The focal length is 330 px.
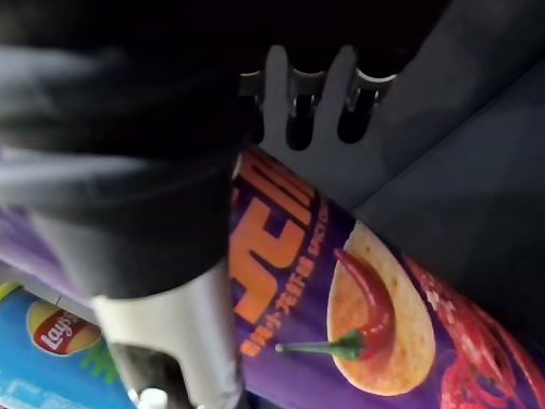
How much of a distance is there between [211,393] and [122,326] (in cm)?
2.5

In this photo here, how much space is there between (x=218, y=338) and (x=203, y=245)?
0.022 m

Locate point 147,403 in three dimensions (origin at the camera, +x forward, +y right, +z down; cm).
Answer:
(6.9, -2.7, 4.2)

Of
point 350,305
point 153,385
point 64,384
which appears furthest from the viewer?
point 64,384

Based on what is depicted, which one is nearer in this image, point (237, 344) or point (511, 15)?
point (237, 344)

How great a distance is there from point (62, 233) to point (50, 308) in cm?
19.5

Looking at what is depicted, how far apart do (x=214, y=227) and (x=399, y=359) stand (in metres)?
0.071

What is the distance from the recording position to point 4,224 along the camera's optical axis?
66 mm

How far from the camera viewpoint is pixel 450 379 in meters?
0.103

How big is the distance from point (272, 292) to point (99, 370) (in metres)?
0.175

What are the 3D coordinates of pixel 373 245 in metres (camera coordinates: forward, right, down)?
(0.104, 0.031, 0.013)

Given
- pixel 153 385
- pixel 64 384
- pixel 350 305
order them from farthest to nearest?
pixel 64 384 → pixel 350 305 → pixel 153 385

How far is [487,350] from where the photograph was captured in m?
0.110

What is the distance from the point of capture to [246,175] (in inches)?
3.48

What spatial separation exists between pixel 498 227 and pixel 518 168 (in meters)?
0.036

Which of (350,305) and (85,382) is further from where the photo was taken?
(85,382)

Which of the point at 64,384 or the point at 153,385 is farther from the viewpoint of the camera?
the point at 64,384

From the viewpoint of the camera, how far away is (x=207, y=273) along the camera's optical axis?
6.4 cm

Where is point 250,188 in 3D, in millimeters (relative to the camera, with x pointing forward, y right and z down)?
(87, -6, -4)

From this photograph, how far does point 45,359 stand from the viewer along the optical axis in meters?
0.183

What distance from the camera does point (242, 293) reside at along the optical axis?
0.267 feet

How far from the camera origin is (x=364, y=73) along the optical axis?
116mm

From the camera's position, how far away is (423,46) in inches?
8.65
